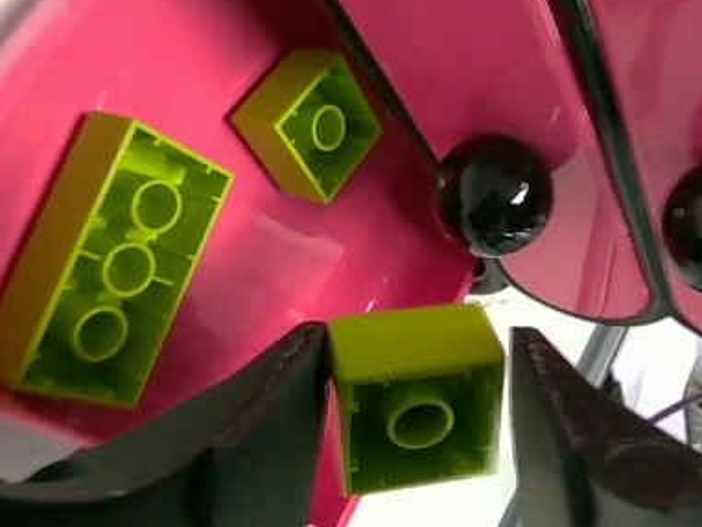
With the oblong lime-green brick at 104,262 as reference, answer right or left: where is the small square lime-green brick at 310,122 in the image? right
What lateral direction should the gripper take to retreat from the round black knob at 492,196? left
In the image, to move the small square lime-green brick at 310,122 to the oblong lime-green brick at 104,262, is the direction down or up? down
